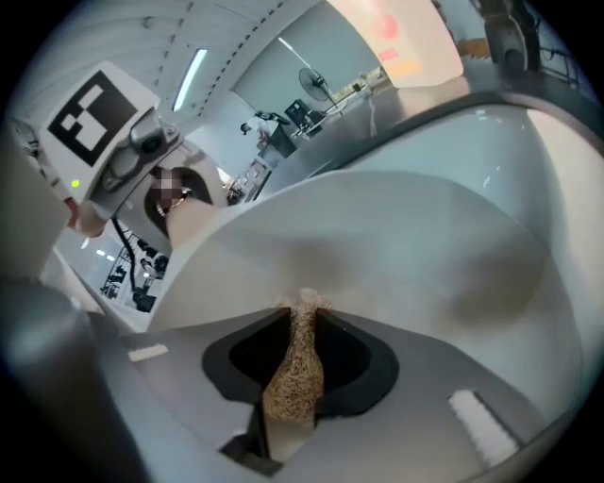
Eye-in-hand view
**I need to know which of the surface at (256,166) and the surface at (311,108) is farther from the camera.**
surface at (256,166)

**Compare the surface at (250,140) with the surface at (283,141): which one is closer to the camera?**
surface at (283,141)

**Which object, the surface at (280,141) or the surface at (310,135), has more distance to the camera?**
surface at (280,141)

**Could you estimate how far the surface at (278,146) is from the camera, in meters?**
2.96

